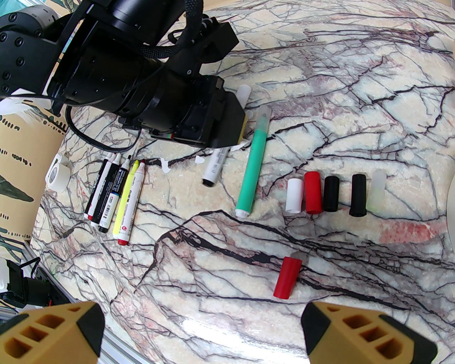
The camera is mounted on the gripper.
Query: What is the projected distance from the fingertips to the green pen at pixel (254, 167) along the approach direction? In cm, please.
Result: 17.0
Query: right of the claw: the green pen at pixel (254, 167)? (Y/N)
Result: Y
